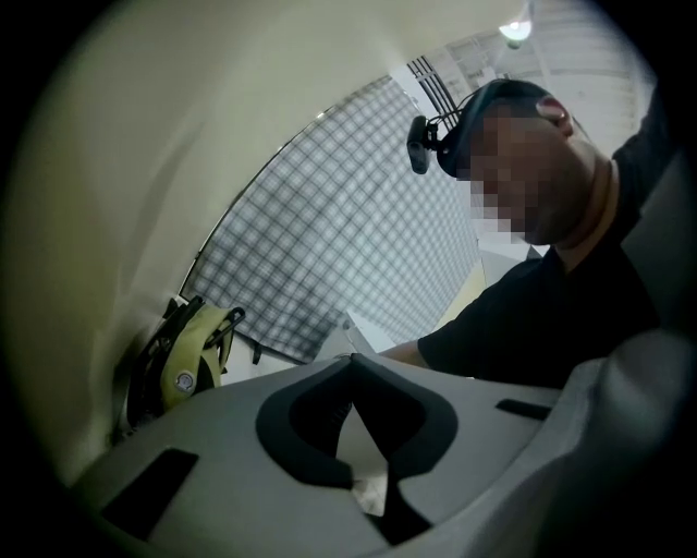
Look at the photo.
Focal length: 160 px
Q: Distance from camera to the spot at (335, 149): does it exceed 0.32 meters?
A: Yes.
